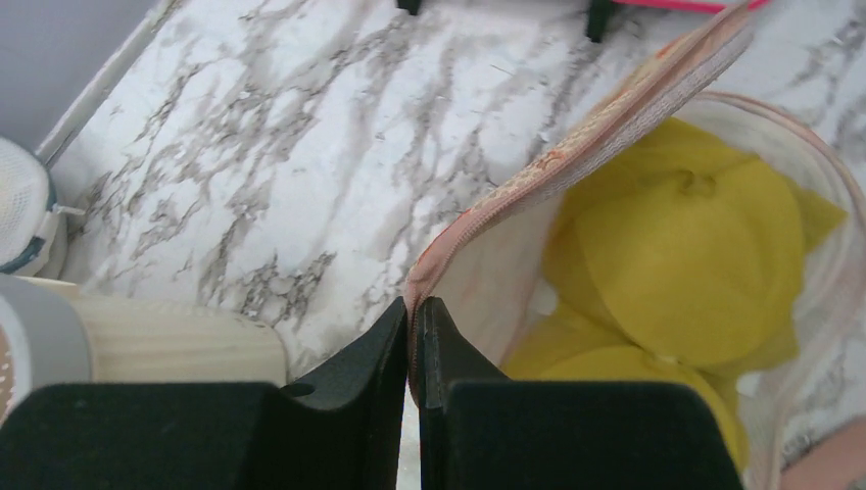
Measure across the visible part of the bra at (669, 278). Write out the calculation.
True size ≈ 15.7 cm
Endpoints: (551, 230), (794, 330)
Size in the image = √((794 − 551)² + (330 − 230)²) = 263 px
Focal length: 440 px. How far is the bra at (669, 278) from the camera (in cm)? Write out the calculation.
Distance from the camera = focal length × true size / size in the image = 440 × 15.7 / 263 = 26.3 cm
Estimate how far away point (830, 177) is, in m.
0.272
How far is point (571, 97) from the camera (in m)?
0.326
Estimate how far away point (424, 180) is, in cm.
35.0
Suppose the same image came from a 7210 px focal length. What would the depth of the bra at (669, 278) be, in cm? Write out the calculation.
Distance from the camera = focal length × true size / size in the image = 7210 × 15.7 / 263 = 430.4 cm
